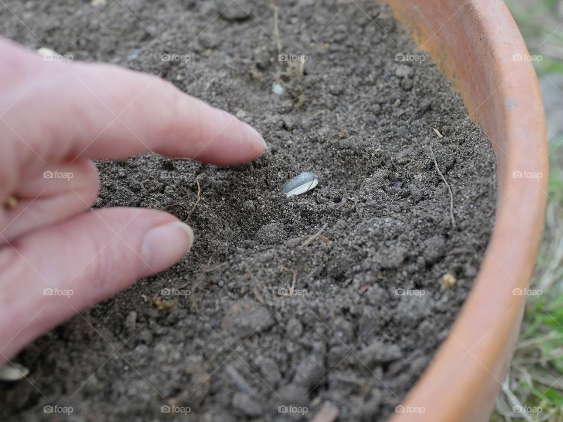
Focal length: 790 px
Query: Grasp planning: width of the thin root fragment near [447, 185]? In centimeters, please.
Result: The real width of the thin root fragment near [447, 185] is roughly 0.1 cm.
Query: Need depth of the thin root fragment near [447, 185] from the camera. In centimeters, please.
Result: The camera sees the thin root fragment near [447, 185] at a depth of 27.3 cm.
